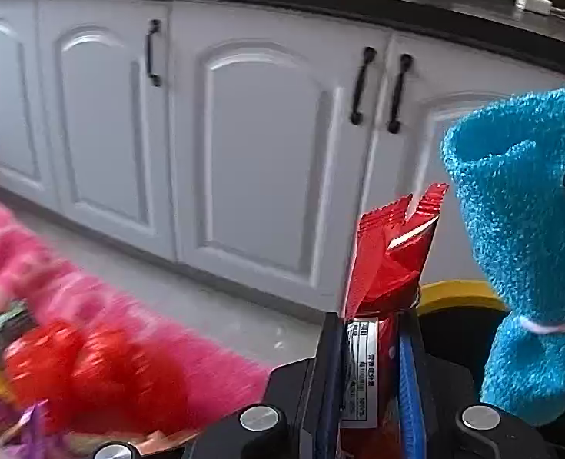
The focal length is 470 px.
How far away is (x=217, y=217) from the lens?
0.979m

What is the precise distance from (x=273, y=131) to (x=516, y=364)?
2.274 ft

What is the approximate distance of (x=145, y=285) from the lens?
1.163 metres

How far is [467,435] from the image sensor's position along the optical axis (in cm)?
7.0

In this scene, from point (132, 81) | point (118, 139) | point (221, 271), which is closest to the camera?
point (132, 81)

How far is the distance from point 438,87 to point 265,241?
46.6 centimetres

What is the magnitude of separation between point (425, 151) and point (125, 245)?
32.48 inches

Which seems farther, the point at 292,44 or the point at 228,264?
the point at 228,264

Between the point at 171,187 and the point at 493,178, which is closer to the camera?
the point at 493,178

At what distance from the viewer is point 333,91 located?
0.726m

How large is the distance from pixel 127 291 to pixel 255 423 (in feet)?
3.737

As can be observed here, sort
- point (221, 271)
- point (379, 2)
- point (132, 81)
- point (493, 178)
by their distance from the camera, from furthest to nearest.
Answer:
point (221, 271) > point (132, 81) > point (379, 2) > point (493, 178)

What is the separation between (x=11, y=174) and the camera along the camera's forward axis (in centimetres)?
125.7

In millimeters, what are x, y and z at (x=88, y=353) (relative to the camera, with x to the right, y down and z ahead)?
(-117, 72, 259)

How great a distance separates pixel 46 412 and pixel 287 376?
0.203m

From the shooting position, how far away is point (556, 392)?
155mm

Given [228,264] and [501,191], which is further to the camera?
[228,264]

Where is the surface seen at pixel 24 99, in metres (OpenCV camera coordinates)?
(-0.678, -0.320, 1.059)

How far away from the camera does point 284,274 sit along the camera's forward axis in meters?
0.988

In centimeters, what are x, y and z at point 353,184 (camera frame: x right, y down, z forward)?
(12.0, -7.7, 80.3)

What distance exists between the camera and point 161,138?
929 millimetres

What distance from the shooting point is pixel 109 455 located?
0.239ft

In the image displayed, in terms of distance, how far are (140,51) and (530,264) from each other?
850 millimetres
